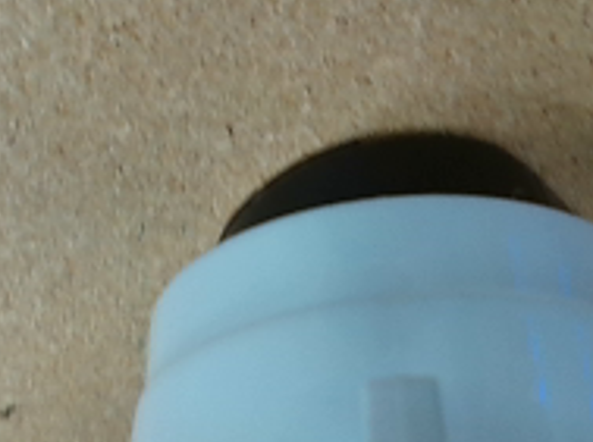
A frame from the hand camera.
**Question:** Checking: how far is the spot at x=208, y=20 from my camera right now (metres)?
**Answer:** 0.252 metres.

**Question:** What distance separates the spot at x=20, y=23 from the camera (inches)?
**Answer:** 9.7 inches.

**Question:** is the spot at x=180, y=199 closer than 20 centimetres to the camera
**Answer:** No.

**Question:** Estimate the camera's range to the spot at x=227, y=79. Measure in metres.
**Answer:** 0.266 metres.

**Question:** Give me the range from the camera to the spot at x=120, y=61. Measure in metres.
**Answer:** 0.258 metres.

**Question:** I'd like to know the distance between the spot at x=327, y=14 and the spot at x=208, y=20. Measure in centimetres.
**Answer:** 3.1 centimetres.

